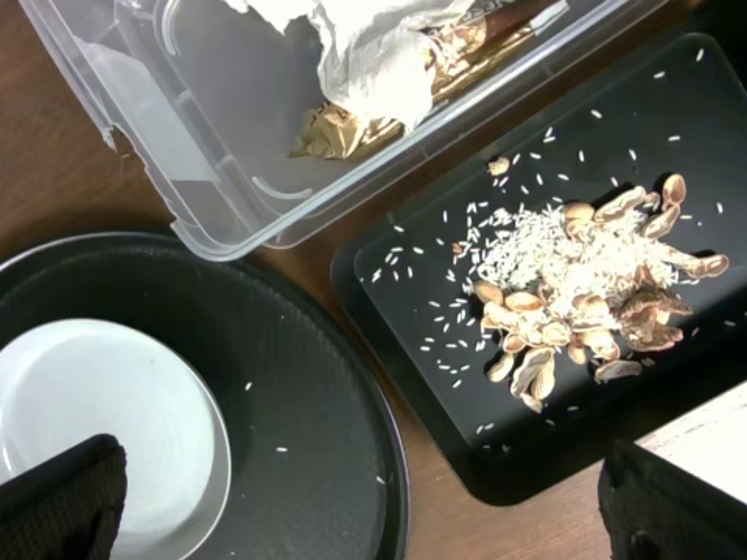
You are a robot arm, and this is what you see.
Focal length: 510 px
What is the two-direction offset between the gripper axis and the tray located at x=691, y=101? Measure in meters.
0.193m to the right, 0.044m up
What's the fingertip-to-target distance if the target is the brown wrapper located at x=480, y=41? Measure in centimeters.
25.2cm
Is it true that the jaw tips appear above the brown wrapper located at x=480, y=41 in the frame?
no
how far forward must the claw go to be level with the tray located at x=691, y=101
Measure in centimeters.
23.9cm
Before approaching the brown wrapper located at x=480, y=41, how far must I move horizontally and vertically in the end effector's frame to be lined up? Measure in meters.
0.064m to the right, 0.075m up
